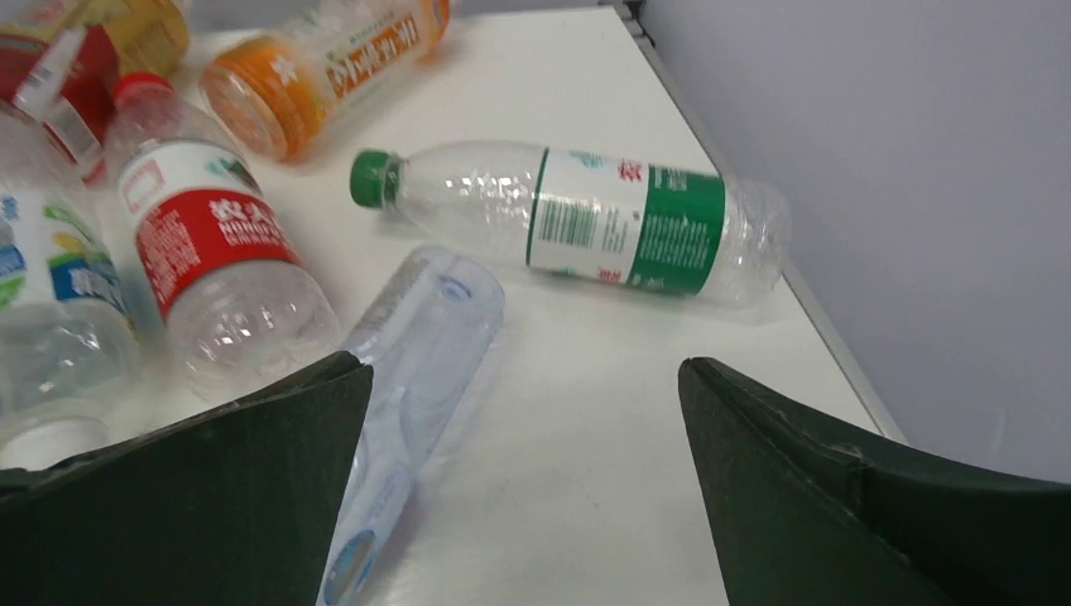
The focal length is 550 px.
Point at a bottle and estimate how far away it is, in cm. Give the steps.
Location: (250, 322)
Edges: (141, 263), (261, 195)
Size in pixels = √((261 − 141)² + (263 − 195)²) = 138 px
Real size ≈ 5.9 cm
Depth = focal length × real size / size in pixels = 550 × 5.9 / 138 = 23.5 cm
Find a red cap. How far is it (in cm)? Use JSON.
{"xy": [139, 81], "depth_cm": 31.0}
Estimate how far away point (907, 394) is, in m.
0.289
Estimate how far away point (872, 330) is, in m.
0.307
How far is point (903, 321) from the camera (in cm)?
28.9
